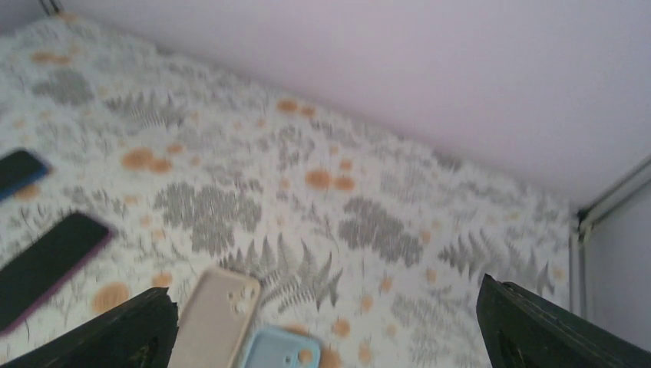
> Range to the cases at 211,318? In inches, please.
14.5 inches
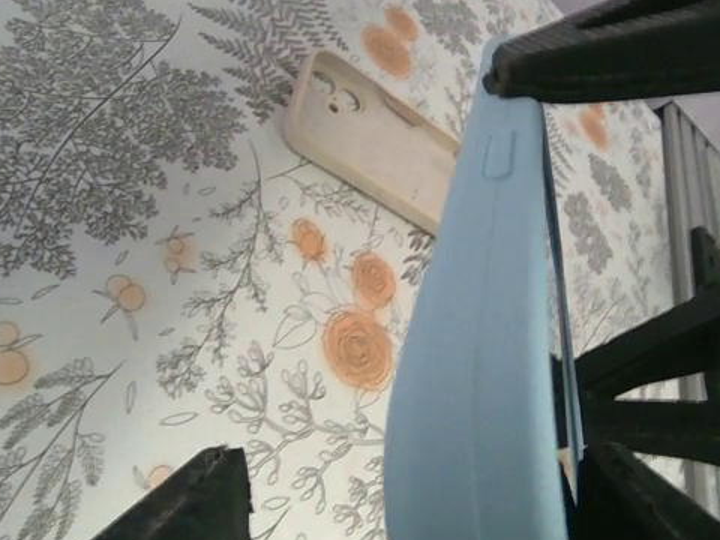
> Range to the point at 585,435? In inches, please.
5.6 inches
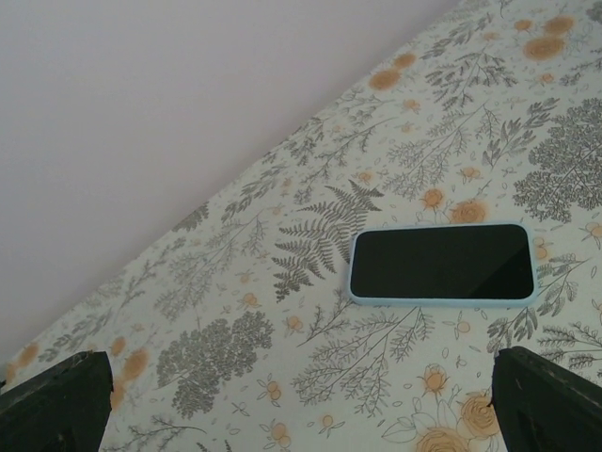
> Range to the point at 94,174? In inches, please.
17.5 inches
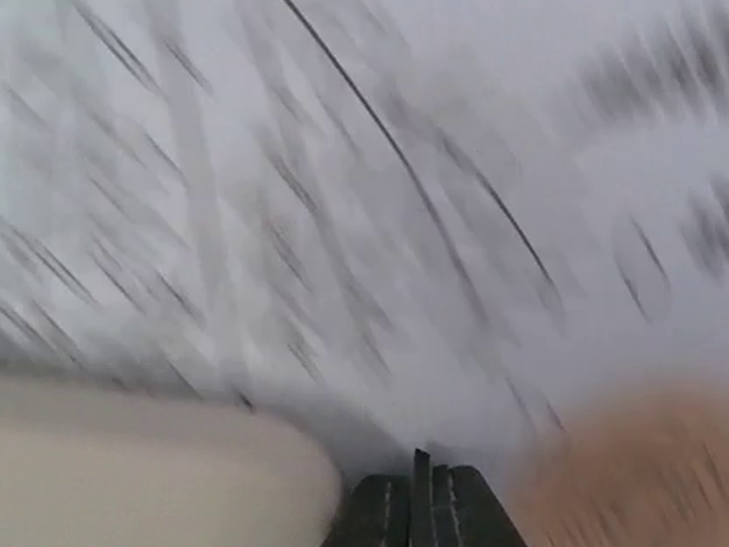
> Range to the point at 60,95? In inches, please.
3.2 inches
